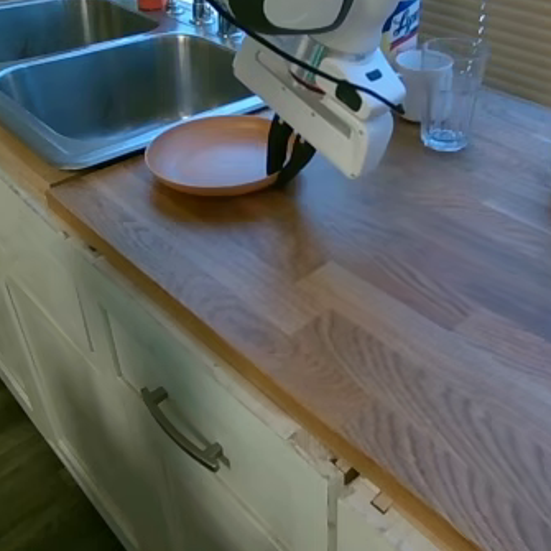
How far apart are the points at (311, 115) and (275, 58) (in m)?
0.071
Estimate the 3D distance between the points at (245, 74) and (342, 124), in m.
0.136
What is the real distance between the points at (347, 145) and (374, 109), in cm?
6.3
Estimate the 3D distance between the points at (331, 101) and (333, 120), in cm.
3.1
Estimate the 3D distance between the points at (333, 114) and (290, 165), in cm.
10.1
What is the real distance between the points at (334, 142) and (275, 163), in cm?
10.8
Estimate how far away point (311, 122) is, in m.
0.673
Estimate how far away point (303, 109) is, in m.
0.674
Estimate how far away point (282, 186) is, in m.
0.750
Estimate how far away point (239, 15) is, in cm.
52.8
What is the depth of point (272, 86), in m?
0.691
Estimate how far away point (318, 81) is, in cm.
61.7
